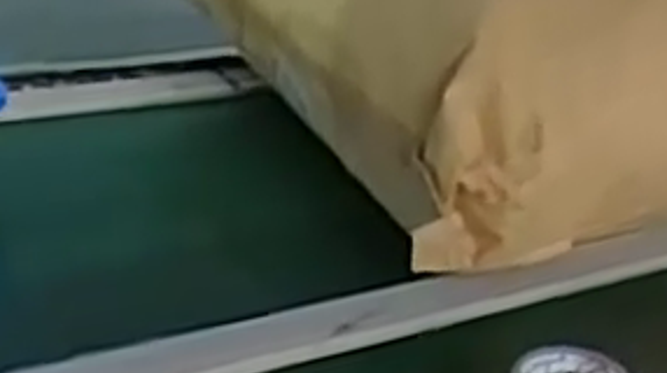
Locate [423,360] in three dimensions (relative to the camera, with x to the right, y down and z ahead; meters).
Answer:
(0.051, 0.098, 0.793)

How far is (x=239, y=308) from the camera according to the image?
2.774 ft

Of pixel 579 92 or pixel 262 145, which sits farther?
pixel 262 145

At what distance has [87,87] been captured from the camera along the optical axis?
3.434ft

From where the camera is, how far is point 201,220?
92.1 cm

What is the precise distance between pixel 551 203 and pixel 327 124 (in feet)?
0.55

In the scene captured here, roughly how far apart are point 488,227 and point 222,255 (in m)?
0.19

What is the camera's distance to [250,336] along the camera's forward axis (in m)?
0.76

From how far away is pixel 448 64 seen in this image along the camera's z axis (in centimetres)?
80.8

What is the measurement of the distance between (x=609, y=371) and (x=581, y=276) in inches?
7.47

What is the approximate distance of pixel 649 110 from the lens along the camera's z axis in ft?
2.62

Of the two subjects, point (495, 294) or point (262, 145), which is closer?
point (495, 294)

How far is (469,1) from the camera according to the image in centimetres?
80.6

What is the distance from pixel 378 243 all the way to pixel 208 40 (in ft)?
1.10

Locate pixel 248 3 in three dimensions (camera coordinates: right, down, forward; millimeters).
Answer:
(-58, -126, 980)

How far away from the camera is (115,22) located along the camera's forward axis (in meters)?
1.18

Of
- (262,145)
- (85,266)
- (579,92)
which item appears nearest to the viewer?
(579,92)

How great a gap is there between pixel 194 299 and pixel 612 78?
10.99 inches

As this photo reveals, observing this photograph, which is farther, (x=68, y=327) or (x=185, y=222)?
(x=185, y=222)

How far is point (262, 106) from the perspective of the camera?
1.05 m

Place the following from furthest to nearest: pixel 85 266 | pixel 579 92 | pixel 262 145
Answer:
pixel 262 145
pixel 85 266
pixel 579 92

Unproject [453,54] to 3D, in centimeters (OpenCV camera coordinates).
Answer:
(6.9, -7.6, 80.7)

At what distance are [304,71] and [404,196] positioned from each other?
134 millimetres
